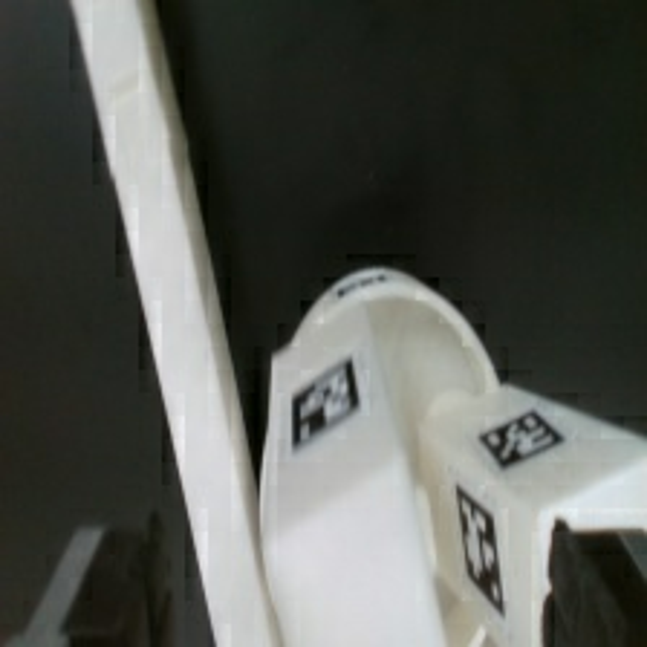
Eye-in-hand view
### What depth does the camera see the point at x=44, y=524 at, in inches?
About 7.9 in

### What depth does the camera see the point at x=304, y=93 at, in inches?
About 7.6 in

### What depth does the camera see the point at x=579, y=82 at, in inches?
About 7.9 in

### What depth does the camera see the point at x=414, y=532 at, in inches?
About 4.1 in

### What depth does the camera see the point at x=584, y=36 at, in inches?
About 7.8 in

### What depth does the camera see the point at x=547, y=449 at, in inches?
About 5.4 in

